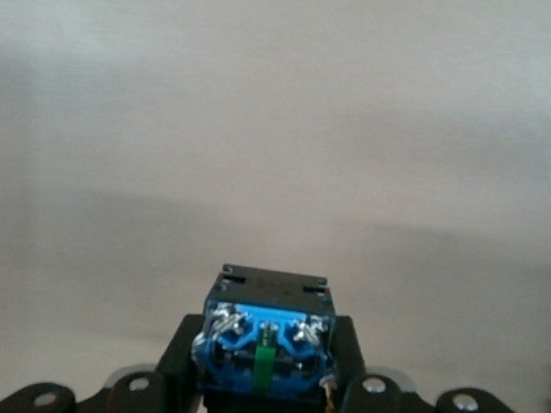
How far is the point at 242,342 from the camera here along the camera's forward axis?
0.130 meters

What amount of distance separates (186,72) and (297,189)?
0.081 m

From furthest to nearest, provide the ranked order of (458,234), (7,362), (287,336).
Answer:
(7,362) → (458,234) → (287,336)

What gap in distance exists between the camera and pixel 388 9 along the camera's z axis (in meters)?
0.240

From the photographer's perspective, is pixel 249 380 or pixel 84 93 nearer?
pixel 249 380

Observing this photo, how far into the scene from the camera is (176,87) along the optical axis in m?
0.256

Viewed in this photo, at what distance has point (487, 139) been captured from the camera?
25.1 cm

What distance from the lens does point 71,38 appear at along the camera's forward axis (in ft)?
0.833

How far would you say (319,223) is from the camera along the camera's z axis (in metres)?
0.268

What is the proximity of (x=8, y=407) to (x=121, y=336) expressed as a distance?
0.605 feet

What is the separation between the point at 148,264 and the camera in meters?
0.280

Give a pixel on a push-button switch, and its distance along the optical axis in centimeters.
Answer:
(266, 350), 12.9 centimeters

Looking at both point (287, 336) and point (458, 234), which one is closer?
point (287, 336)

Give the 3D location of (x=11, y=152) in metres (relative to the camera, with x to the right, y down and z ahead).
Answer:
(-0.138, -0.028, 0.270)

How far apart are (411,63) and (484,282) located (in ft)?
0.401

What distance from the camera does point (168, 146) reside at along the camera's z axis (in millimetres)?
264

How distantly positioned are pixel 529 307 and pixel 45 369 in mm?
271

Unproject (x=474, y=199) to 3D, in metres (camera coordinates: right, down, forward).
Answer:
(0.103, -0.003, 0.259)
